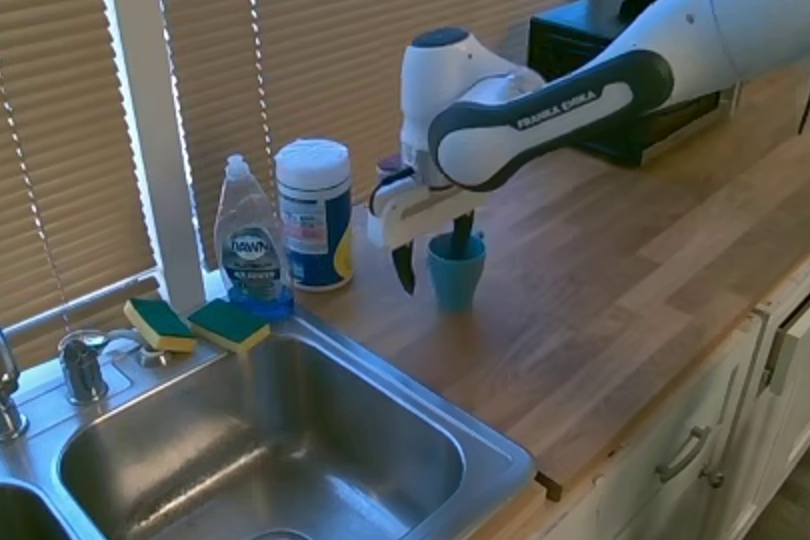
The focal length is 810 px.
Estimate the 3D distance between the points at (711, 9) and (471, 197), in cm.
41.4
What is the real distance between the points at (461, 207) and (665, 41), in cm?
38.3
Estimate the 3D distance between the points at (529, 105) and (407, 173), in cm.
23.0
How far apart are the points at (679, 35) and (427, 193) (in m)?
0.37
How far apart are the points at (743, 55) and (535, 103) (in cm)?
18.7
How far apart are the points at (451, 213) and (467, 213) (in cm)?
4.2
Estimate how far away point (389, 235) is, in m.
0.99
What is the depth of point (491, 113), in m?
0.81
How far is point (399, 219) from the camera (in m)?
0.99
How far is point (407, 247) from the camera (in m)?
1.04
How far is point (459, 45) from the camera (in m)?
0.89
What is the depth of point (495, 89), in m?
0.87
